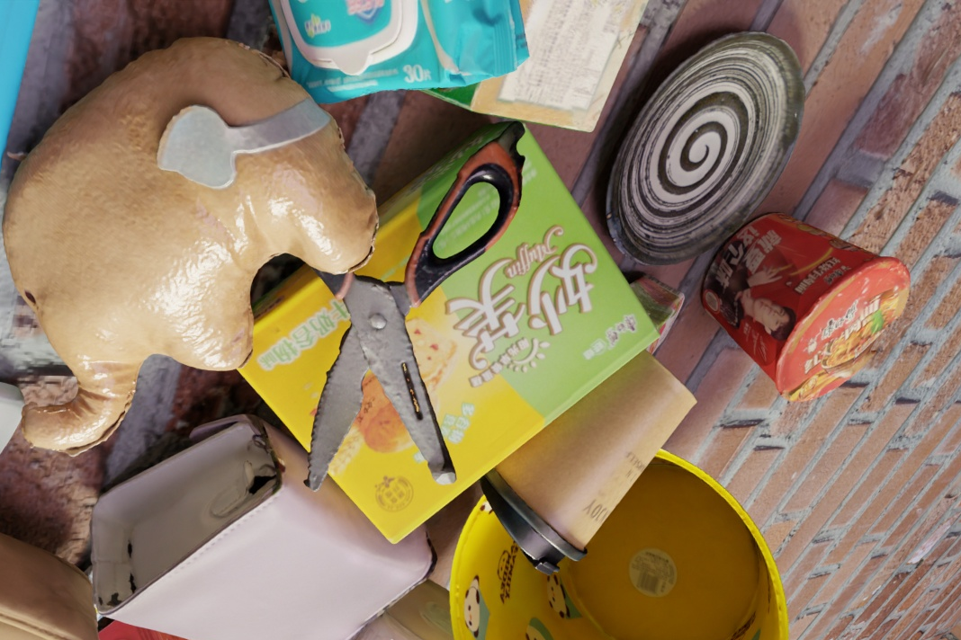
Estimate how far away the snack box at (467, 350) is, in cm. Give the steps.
Edges: (296, 438), (584, 214)
True size ≈ 21.8 cm
Apparent size = √((584 − 296)² + (438 − 214)²) = 365 px
Focal length ≈ 830 px
Distance = focal length × true size ÷ apparent size = 830 × 21.8 ÷ 365 = 49.6 cm
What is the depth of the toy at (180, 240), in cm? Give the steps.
Edges: (21, 432), (349, 157)
True size ≈ 20.3 cm
Apparent size = √((349 − 21)² + (432 − 157)²) = 428 px
Distance = focal length × true size ÷ apparent size = 830 × 20.3 ÷ 428 = 39.4 cm
